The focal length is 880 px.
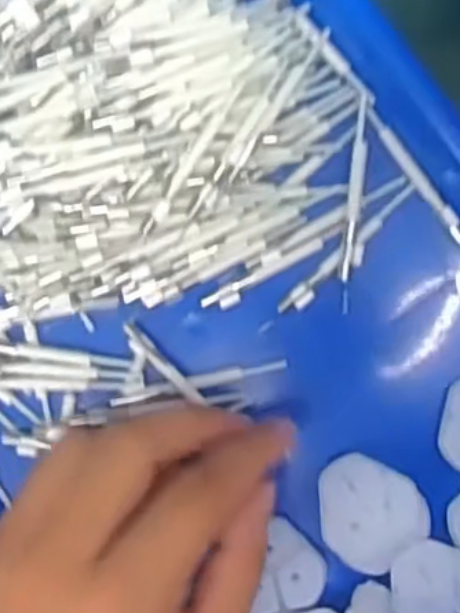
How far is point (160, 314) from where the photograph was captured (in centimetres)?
34.6

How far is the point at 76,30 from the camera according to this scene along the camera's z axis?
0.324 metres

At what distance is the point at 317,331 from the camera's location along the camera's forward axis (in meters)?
0.344

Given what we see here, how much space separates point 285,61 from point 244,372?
12.0cm

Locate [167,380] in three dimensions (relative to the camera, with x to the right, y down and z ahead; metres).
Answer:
(-0.024, 0.029, 0.342)

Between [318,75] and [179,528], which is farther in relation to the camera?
[318,75]

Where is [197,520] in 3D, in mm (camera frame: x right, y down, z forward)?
(-10, 68, 281)

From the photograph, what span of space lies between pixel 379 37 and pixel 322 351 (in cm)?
12.1

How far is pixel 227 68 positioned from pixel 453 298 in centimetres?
12.2

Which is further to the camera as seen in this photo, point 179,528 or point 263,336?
point 263,336

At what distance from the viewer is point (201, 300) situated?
345mm

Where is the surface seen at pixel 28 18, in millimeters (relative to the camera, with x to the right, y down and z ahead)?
(-76, -108, 331)

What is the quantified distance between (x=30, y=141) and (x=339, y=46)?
0.402 ft

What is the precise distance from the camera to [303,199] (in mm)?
339

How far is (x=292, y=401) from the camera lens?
0.348m

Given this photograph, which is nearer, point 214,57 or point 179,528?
point 179,528

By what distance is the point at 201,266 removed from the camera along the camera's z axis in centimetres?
33.8

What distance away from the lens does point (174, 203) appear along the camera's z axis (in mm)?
325

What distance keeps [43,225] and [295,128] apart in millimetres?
104

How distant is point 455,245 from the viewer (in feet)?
1.111

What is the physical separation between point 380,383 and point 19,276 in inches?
5.74
